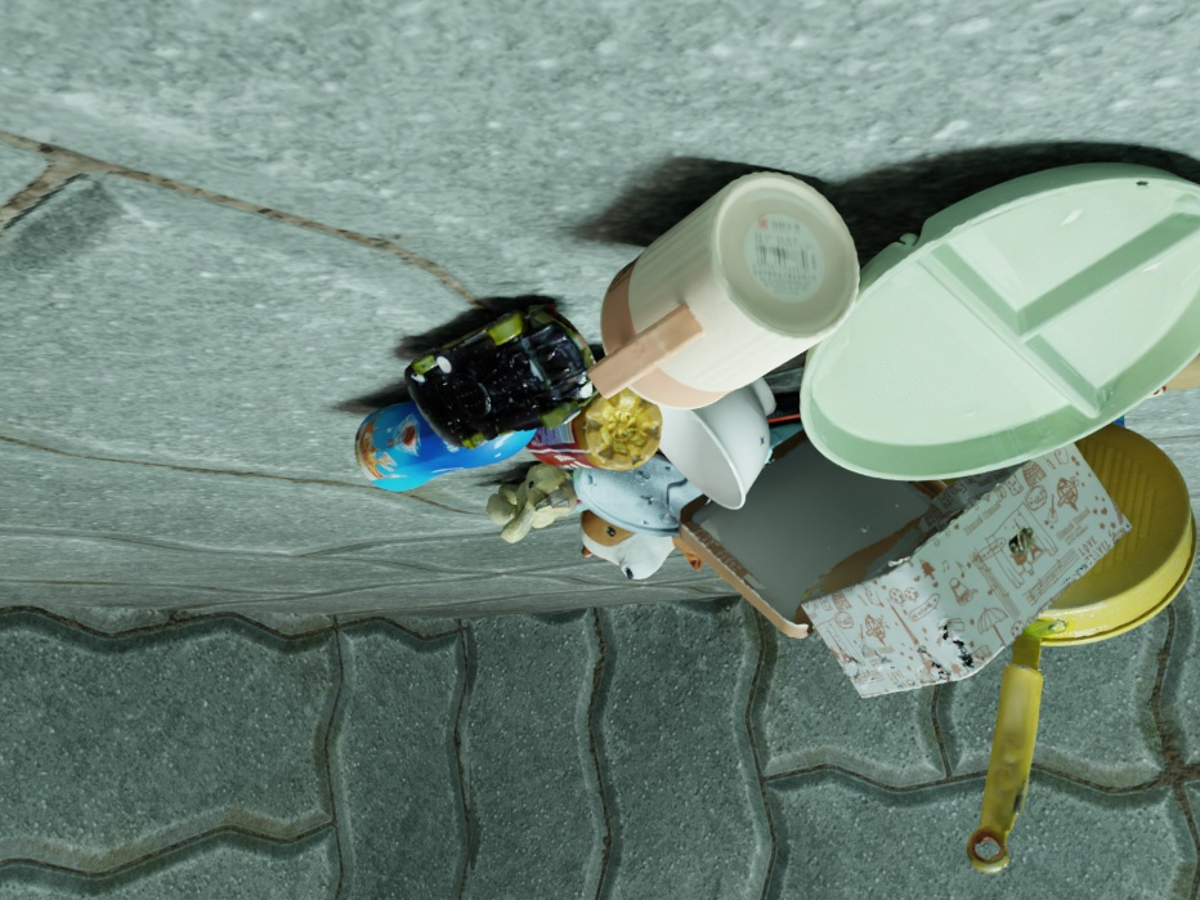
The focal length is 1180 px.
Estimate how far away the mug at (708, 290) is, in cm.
54.1
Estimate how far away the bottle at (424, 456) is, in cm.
82.4
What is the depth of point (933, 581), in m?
0.731
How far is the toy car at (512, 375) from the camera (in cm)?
71.3
